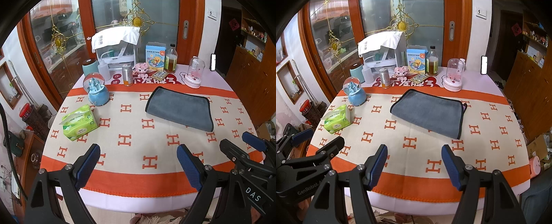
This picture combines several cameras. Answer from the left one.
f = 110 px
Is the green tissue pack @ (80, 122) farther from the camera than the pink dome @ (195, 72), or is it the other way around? the pink dome
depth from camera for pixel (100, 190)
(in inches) ~10.2 in
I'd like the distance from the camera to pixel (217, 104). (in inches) ~18.0 in
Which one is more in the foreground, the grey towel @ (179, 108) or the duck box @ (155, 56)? the grey towel
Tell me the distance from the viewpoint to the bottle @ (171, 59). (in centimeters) ~55.5 cm
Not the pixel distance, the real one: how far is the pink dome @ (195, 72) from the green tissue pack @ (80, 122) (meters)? ~0.599 m
